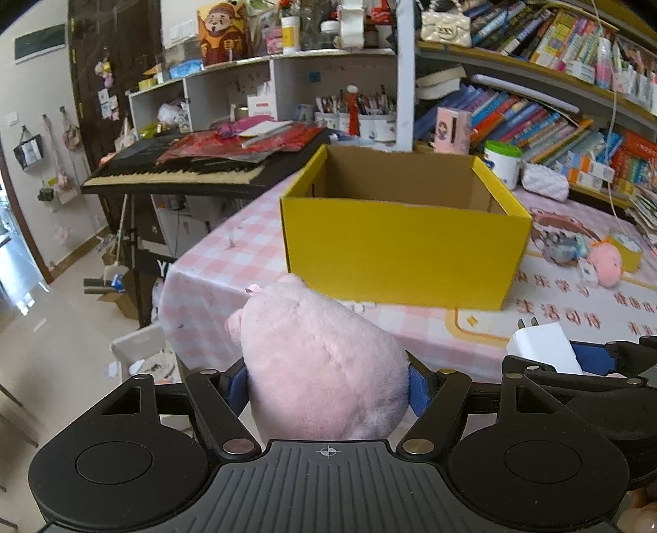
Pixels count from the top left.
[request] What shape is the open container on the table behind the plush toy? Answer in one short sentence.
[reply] It is a rectangular box with an open top.
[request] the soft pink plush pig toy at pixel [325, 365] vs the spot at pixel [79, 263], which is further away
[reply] the spot at pixel [79, 263]
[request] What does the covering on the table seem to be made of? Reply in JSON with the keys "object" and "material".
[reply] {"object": "table covering", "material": "fabric"}
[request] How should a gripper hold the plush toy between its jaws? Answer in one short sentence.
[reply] Squeeze it gently around its body, since it is soft and gives way easily.
